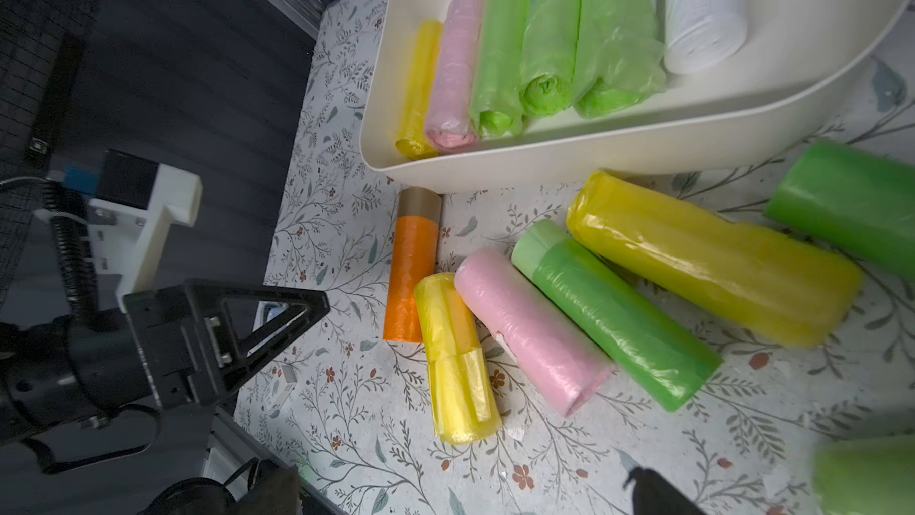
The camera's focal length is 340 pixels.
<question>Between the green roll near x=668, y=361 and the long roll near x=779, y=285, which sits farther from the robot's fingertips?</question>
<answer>The long roll</answer>
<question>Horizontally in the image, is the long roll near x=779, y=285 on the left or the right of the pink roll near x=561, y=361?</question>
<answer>Right</answer>
